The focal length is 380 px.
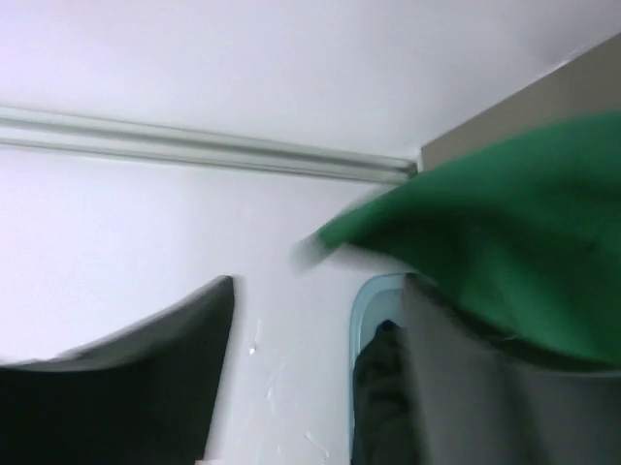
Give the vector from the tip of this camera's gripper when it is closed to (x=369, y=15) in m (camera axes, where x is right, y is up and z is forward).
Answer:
(0.034, 0.161, 0.095)

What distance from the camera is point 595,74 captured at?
27.8 centimetres

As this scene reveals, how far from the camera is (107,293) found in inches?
14.10

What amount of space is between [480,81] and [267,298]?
0.978ft

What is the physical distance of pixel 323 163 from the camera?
0.452 m

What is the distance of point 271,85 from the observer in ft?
1.046

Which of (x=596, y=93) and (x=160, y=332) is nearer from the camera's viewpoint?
(x=160, y=332)

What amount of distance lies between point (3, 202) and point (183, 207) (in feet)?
0.506

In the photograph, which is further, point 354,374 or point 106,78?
point 354,374

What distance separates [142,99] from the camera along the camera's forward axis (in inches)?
13.04

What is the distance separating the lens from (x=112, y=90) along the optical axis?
31.6cm

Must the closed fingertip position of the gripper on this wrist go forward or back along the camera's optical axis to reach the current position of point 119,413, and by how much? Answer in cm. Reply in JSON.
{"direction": "back", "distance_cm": 8.9}

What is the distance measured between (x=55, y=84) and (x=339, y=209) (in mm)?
307

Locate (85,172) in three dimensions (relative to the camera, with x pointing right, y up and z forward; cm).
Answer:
(-22.3, 5.9, 36.5)

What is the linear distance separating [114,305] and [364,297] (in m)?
0.254

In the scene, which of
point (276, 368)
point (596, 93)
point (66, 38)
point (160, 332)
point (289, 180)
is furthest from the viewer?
point (289, 180)

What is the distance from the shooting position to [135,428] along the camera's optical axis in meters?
0.065

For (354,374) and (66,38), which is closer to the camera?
(66,38)

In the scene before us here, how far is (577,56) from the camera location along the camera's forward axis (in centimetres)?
28.9

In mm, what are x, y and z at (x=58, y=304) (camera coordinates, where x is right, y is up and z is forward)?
(-234, -65, 341)

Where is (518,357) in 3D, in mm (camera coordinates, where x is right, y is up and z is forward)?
(36, -22, 67)

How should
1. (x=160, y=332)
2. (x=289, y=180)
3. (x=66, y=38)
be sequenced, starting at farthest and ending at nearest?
(x=289, y=180)
(x=66, y=38)
(x=160, y=332)

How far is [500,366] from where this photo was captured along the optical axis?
0.062 metres

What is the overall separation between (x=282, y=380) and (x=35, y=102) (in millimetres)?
357

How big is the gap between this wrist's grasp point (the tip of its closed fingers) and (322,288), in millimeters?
302

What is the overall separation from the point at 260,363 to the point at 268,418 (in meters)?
0.058

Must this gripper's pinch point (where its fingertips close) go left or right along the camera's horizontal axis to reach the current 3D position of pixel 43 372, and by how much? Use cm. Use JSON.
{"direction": "left", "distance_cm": 3.3}
